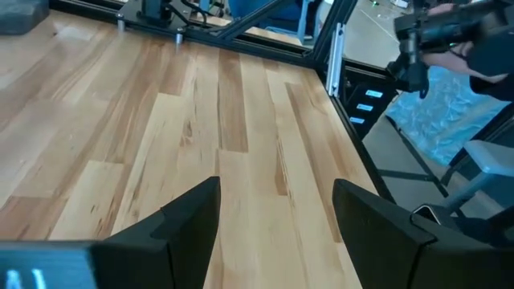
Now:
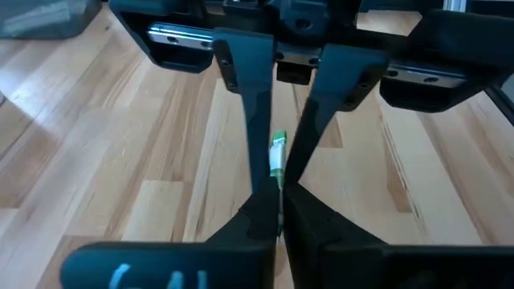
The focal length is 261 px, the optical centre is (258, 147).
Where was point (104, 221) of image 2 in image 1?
[52, 187]
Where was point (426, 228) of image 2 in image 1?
[295, 205]
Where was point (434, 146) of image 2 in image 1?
[308, 158]
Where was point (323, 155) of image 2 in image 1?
[234, 156]
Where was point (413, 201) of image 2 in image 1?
[289, 189]
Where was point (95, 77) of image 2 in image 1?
[43, 74]
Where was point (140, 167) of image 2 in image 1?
[86, 150]
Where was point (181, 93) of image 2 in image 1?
[126, 99]
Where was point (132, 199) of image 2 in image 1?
[78, 173]
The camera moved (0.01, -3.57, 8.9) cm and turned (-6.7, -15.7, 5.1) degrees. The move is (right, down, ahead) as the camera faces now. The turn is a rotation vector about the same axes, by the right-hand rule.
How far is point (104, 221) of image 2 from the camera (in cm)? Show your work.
Same point in image 1: (52, 187)
Lens distortion: small
Corrected for the turn = (52, 187) rotated by (6.7, 15.7, -5.1) degrees = (153, 165)
Parallax in y = 165 - 221 = -56 px
Pixels from centre = 165 - 147 = 18 px
Depth = (focal length × move down - pixels from centre × move ahead) / parallax = (261 × (-3.57) - 18 × 8.9) / (-56) = (-931.77 - 160.2) / (-56) = -1091.97 / (-56) = 19.5 cm
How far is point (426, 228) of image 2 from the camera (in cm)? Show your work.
Same point in image 1: (295, 205)
Lens distortion: small
Corrected for the turn = (295, 205) rotated by (6.7, 15.7, -5.1) degrees = (376, 170)
Parallax in y = 170 - 228 = -58 px
Pixels from centre = 170 - 147 = 23 px
Depth = (focal length × move down - pixels from centre × move ahead) / parallax = (261 × (-3.57) - 23 × 8.9) / (-58) = (-931.77 - 204.7) / (-58) = -1136.47 / (-58) = 19.6 cm
